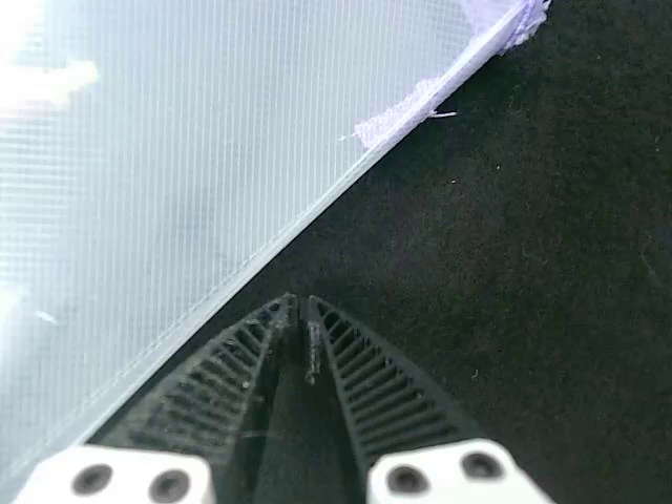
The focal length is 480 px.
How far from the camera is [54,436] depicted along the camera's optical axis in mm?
145

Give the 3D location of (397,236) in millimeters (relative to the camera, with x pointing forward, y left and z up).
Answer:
(160, -23, 3)

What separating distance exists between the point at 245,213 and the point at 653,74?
156 mm

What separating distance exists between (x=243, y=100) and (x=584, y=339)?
0.14m

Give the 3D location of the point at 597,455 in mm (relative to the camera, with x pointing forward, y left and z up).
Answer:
(160, -90, -71)

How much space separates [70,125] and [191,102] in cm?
3.8

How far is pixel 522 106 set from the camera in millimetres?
167

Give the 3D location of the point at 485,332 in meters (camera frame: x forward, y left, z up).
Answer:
(0.160, -0.052, -0.029)

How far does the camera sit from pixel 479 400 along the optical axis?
0.16 metres

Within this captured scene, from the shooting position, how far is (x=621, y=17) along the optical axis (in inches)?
6.85

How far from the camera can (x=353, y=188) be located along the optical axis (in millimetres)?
160

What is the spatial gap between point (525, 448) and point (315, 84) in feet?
0.46

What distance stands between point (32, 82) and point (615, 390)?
0.726ft

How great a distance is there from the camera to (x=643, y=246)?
167mm

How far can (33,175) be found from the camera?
0.493 feet

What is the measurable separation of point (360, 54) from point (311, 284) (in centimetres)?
8.1

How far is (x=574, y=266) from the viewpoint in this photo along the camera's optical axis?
0.17m

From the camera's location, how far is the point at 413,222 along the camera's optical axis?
16.1 centimetres
